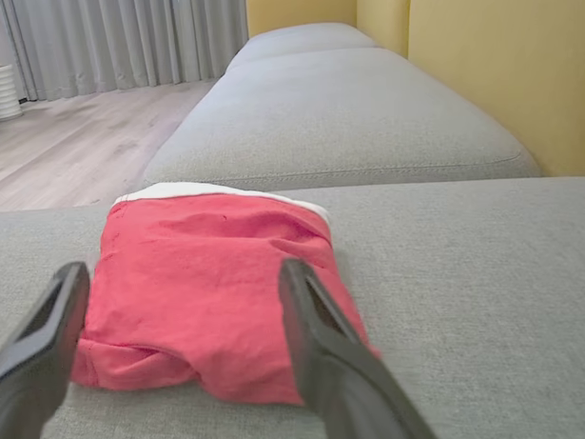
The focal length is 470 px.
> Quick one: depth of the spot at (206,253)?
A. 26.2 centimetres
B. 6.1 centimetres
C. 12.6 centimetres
A
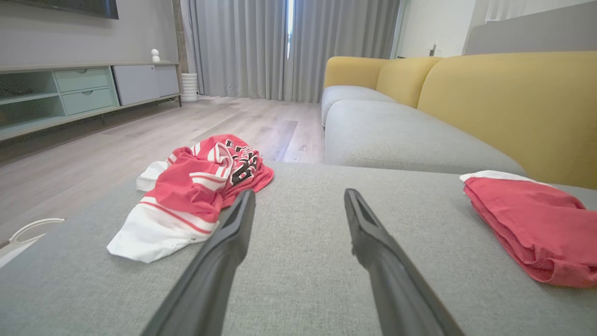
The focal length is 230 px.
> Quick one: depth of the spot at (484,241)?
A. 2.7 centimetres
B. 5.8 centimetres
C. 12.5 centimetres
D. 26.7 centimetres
D
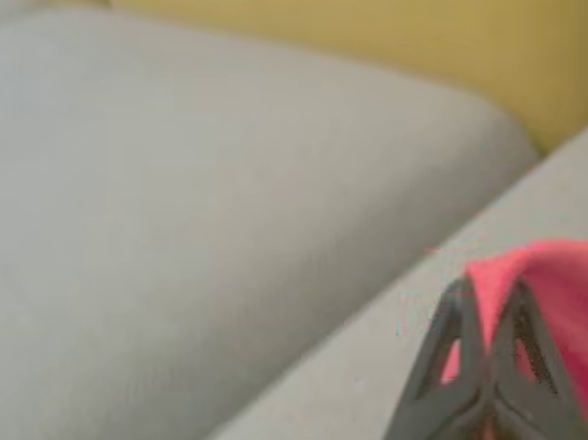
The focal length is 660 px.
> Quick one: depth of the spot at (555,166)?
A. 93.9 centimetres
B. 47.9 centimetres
B
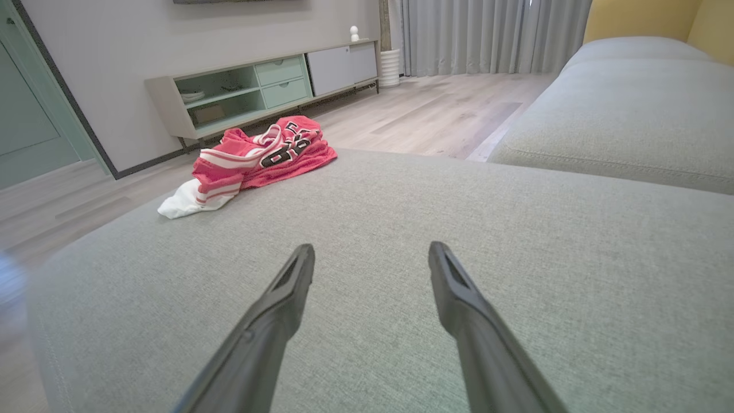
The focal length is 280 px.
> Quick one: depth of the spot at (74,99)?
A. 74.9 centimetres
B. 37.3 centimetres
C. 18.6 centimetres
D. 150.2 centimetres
D
